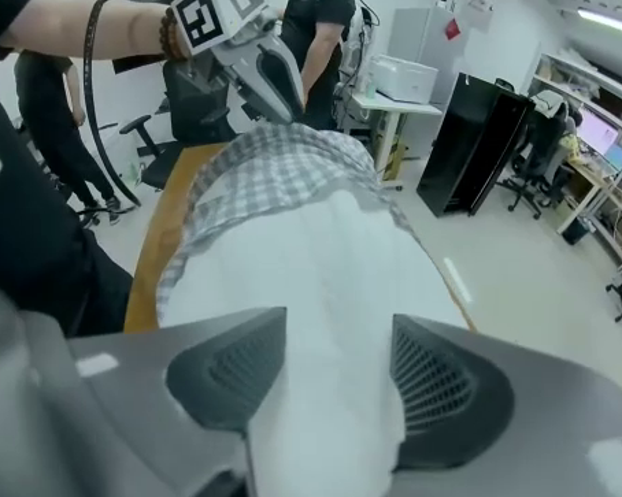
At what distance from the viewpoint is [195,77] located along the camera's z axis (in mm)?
190

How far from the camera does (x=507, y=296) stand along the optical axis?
3.236 ft

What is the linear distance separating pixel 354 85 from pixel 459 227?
1.306 meters

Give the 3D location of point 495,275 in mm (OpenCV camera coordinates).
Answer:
(1220, 237, 1081)

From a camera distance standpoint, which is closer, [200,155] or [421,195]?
[200,155]

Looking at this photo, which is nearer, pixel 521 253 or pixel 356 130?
pixel 521 253

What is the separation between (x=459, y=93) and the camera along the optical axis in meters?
0.870

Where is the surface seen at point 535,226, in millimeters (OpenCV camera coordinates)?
(2108, -112, 1289)

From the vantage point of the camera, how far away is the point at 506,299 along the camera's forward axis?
978mm

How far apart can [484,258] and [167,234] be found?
66.76 inches

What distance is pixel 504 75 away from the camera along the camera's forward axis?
53.02 inches

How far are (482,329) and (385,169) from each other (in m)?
1.356

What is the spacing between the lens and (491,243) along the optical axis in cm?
123.1

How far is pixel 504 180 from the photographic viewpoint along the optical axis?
1622 mm

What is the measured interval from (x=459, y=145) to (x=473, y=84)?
1.351 ft

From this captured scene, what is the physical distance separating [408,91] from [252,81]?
1.287 meters

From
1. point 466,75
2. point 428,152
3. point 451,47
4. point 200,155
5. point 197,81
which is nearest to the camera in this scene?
point 197,81

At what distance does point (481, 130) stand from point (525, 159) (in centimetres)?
101.9

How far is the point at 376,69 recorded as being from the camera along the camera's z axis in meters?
1.000

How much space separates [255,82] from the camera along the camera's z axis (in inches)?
6.85

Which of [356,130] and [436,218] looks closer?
[436,218]

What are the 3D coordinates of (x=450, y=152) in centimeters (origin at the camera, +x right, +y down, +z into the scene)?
(95.0, -64.0, 111.8)

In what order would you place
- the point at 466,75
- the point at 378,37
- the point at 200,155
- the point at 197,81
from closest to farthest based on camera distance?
the point at 197,81
the point at 200,155
the point at 466,75
the point at 378,37
